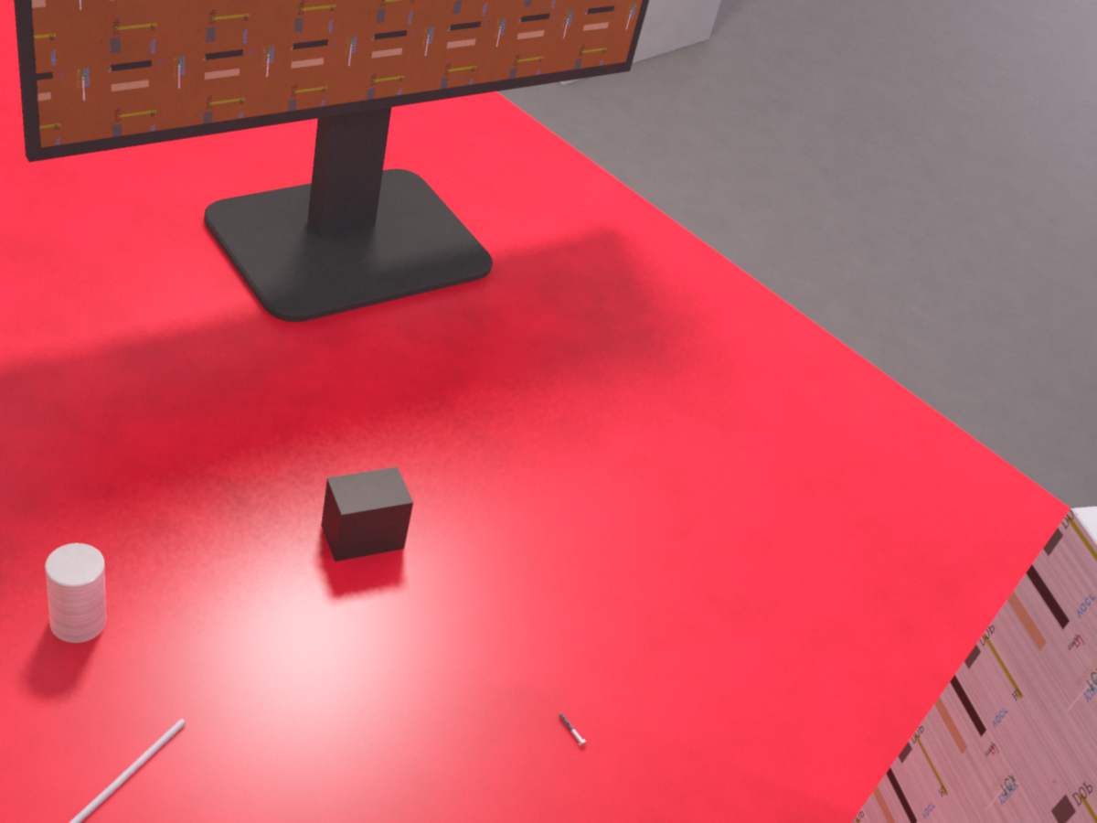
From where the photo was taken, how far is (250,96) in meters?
1.007

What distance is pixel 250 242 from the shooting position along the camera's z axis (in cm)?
113.4

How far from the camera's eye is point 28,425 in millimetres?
946

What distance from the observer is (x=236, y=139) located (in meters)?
1.260

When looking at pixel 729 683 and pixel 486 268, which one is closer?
pixel 729 683

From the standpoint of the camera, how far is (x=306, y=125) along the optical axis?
130.2cm

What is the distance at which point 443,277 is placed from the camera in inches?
45.43

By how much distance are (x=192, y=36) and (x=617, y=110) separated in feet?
7.420

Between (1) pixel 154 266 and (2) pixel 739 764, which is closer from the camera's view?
(2) pixel 739 764

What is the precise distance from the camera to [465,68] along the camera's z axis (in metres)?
1.109

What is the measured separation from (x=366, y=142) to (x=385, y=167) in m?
0.161

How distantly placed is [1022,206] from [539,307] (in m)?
2.361

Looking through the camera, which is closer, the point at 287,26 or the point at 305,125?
the point at 287,26

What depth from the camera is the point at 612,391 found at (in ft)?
3.624

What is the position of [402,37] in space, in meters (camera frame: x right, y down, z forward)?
(-0.117, -0.299, 1.051)

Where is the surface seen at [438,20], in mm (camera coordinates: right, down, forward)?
(-89, -315, 1059)

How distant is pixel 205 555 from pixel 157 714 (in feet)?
0.420
